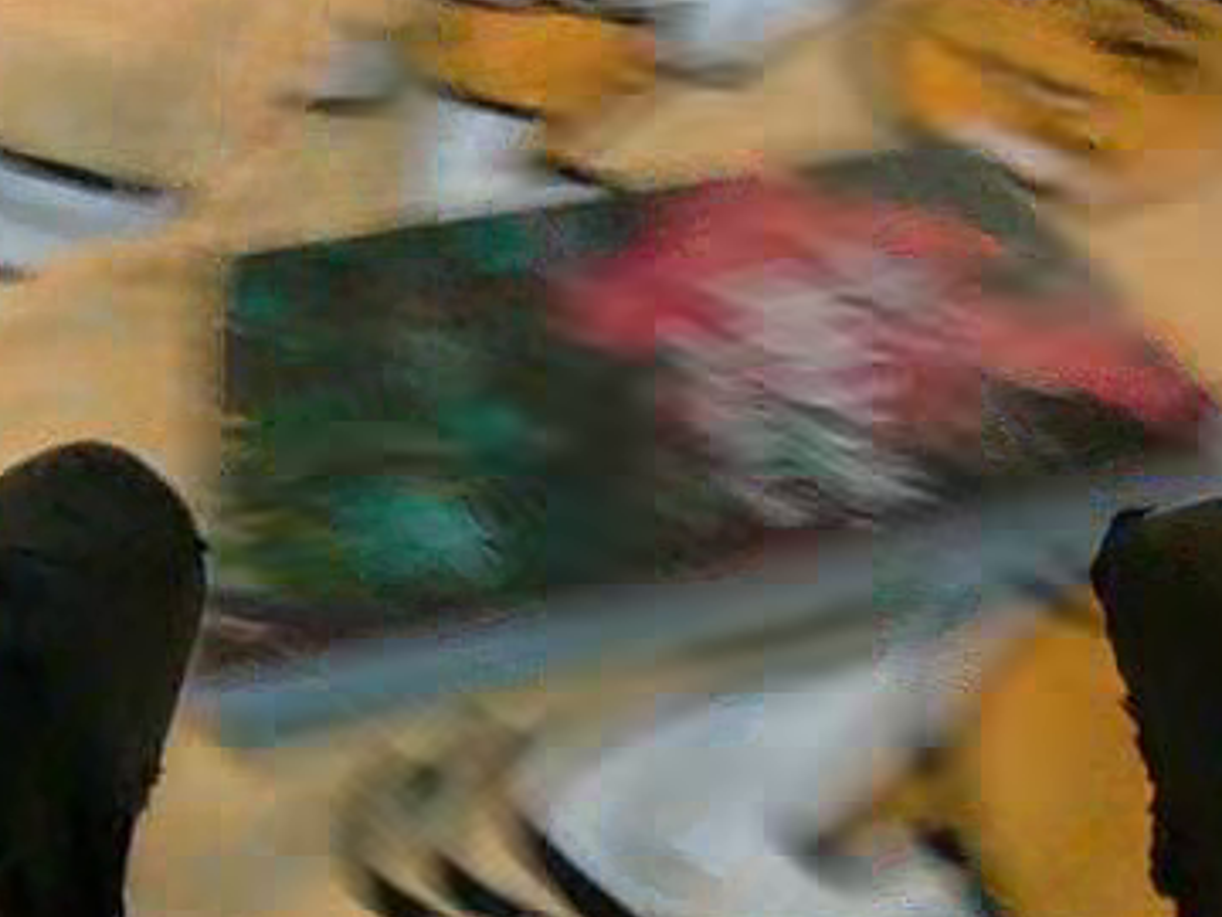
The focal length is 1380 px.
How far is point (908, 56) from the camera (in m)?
0.381
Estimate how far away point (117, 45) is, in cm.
36.8
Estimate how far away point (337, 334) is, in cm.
31.0
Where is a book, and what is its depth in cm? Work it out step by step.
Location: (670, 419)
Edge pixels: (219, 507), (1124, 310)
Size in pixels = √((1124 − 219)² + (507 − 310)²) = 926 px
True size ≈ 18.8 cm
Distance from the camera = focal length × true size ÷ size in pixels = 1380 × 18.8 ÷ 926 = 28.0 cm
